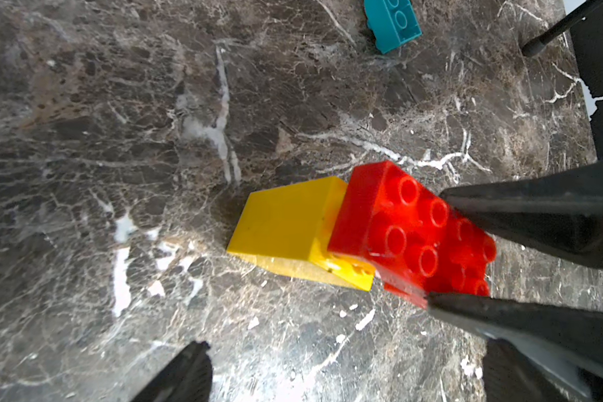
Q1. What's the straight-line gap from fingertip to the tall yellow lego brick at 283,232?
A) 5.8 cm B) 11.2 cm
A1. A)

